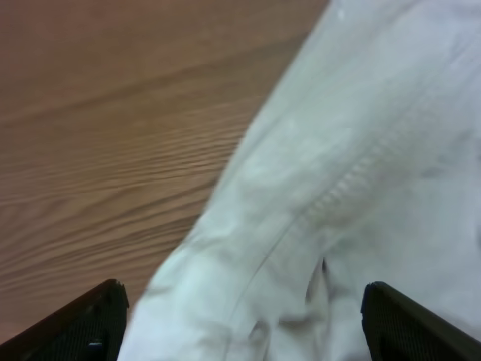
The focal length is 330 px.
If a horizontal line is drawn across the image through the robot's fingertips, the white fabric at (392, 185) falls above it.
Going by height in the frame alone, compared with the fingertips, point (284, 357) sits lower.
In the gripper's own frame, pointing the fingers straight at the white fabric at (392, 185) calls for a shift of 0.098 m to the right and 0.021 m down.
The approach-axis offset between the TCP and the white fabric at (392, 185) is 0.123 m.
